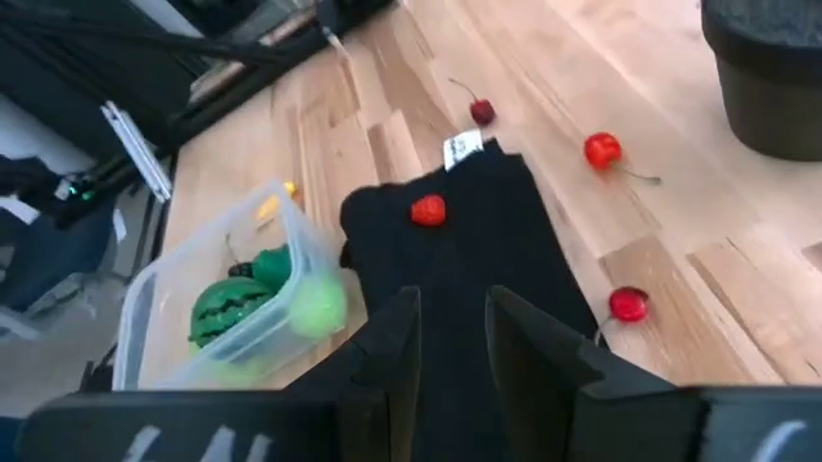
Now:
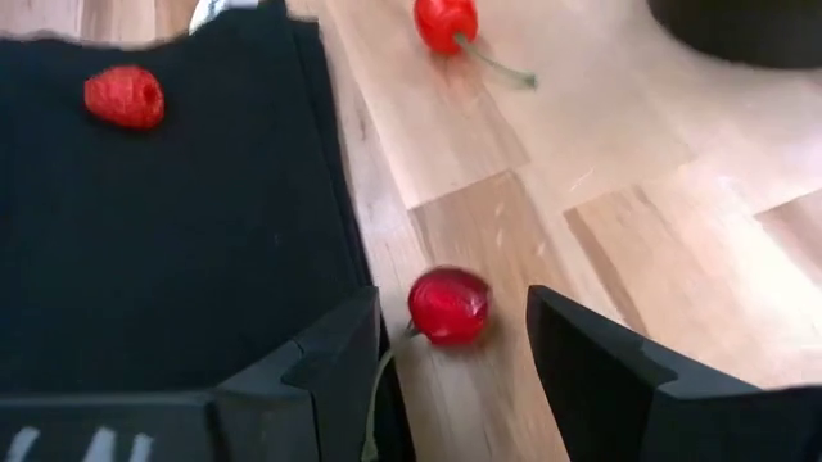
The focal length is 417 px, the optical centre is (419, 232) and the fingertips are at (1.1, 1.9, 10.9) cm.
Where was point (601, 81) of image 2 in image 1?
[702, 178]
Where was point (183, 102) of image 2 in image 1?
[454, 207]
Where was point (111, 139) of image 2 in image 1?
[424, 232]
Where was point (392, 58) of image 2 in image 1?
[570, 172]
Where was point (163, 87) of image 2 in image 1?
[445, 202]
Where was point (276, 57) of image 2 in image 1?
[504, 179]
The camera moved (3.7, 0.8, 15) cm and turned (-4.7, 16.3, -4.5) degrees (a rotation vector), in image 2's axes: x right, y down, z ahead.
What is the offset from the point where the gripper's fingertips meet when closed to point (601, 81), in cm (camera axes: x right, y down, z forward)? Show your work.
Match in image 1: (702, 178)
Lens distortion: small
Corrected for the turn = (702, 178) rotated by (4.7, -16.3, 4.5) degrees = (559, 168)
Disparity in y = 168 - 81 = 87 px
Pixels from centre = 168 - 232 = -64 px
Depth = (focal length · move down - pixels from centre · move ahead) / disparity = (417 · 0.8 - (-64) · 15) / 87 = (333.6 - (-960)) / 87 = 1293.6 / 87 = 14.9 cm
Right of the camera = (x - centre x) · depth / focal length = (601 - 419) · 14.9 / 417 = 6.5 cm
Down from the camera = (y - centre y) · depth / focal length = (81 - 232) · 14.9 / 417 = -5.4 cm
From the fingertips = (right, down, depth) - fingertips = (6.5, -5.4, 14.9) - (1.1, 1.9, 10.9) = (5.4, -7.3, 4.0) cm
Would the fingertips close on that exact spot? no
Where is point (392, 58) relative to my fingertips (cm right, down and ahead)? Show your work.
Match in image 1: (570, 172)
Lens distortion: small
Corrected for the turn = (570, 172) rotated by (4.7, -16.3, 4.5) degrees = (452, 148)
Disparity in y = 148 - 58 = 90 px
Pixels from centre = 148 - 232 = -84 px
Depth = (focal length · move down - pixels from centre · move ahead) / disparity = (417 · 0.8 - (-84) · 15) / 90 = (333.6 - (-1260)) / 90 = 1593.6 / 90 = 17.7 cm
Right of the camera = (x - centre x) · depth / focal length = (392 - 419) · 17.7 / 417 = -1.1 cm
Down from the camera = (y - centre y) · depth / focal length = (58 - 232) · 17.7 / 417 = -7.4 cm
From the fingertips = (right, down, depth) - fingertips = (-1.1, -7.4, 17.7) - (1.1, 1.9, 10.9) = (-2.2, -9.3, 6.8) cm
Would the fingertips close on that exact spot? no
